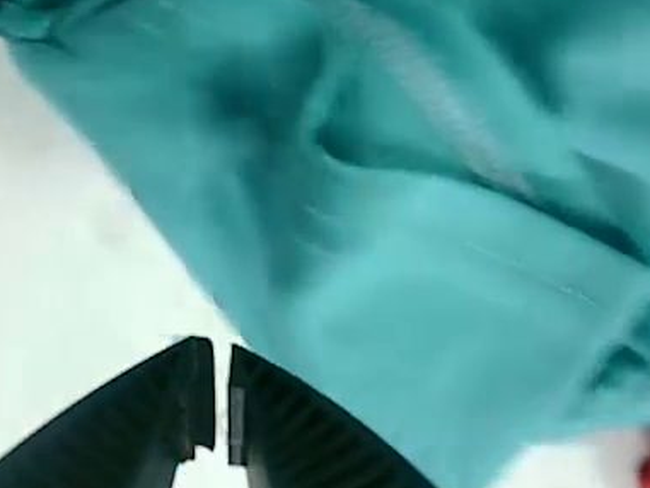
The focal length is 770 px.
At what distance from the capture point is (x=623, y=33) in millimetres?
135

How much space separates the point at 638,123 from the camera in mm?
142

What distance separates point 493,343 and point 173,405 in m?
0.080

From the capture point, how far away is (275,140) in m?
0.152

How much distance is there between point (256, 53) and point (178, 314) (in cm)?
7.0

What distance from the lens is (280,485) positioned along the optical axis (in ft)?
0.313

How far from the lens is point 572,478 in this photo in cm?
20.1

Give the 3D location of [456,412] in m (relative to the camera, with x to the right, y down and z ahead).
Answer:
(0.029, 0.037, 0.173)

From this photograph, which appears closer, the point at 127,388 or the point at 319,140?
the point at 127,388

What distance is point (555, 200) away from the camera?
0.504 feet

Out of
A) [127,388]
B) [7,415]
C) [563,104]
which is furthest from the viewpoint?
[7,415]

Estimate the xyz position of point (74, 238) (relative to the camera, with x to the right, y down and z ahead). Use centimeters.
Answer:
(-5.9, -0.1, 17.7)

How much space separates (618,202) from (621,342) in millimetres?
29

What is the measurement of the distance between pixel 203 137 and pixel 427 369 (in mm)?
70

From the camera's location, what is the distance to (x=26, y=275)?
0.183 meters

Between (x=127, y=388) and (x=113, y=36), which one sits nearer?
(x=127, y=388)

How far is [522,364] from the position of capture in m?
0.167

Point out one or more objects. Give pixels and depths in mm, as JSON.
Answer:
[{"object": "teal shirt", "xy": [429, 185], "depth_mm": 150}]
